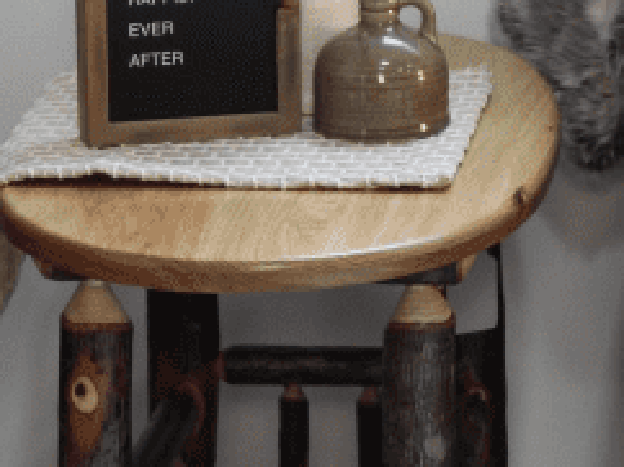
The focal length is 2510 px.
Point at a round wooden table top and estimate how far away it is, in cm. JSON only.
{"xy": [302, 218], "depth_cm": 205.6}
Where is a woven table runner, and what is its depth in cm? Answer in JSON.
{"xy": [171, 163], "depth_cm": 214.0}
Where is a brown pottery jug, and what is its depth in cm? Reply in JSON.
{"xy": [382, 76], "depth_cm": 218.4}
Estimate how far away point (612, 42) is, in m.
2.481
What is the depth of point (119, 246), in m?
1.995
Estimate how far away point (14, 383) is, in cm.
278.2
